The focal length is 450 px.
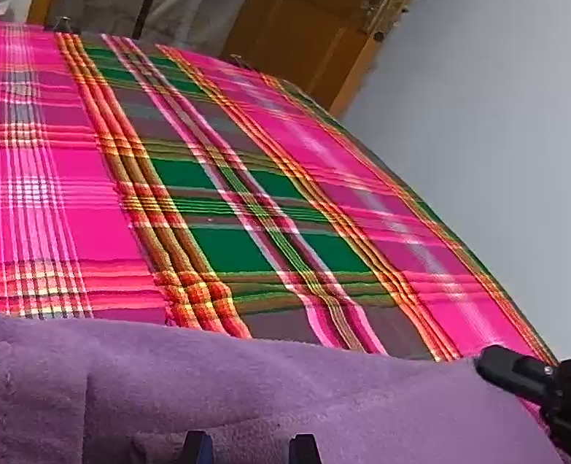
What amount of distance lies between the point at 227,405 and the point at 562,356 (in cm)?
88.9

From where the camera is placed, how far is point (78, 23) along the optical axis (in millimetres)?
1564

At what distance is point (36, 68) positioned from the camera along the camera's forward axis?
1.123 ft

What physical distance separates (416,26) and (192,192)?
1221mm

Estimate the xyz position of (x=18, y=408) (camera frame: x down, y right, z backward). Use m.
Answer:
(0.040, -0.066, -0.090)

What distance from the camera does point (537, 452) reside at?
17.3 cm

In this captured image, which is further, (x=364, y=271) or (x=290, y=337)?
(x=364, y=271)

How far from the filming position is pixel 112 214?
0.213m

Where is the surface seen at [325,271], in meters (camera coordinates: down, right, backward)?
(0.022, 0.023, -0.256)

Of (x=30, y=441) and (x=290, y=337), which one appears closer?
(x=30, y=441)

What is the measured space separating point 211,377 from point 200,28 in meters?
1.975

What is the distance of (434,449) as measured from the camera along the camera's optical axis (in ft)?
0.477

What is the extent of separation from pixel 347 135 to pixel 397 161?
73.3 centimetres

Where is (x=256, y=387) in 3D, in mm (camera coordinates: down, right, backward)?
(48, -9, -134)

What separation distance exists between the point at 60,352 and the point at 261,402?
6.2 centimetres

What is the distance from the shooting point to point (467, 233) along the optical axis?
102.3 cm

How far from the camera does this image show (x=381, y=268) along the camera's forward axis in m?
0.291

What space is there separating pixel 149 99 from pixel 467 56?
982mm

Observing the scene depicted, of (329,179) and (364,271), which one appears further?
(329,179)

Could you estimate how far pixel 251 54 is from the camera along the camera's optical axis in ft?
5.253

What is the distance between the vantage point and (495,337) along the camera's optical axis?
295 millimetres

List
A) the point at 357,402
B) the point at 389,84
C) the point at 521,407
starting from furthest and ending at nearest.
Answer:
1. the point at 389,84
2. the point at 521,407
3. the point at 357,402

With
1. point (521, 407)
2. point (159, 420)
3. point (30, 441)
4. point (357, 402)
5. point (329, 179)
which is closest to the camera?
point (30, 441)
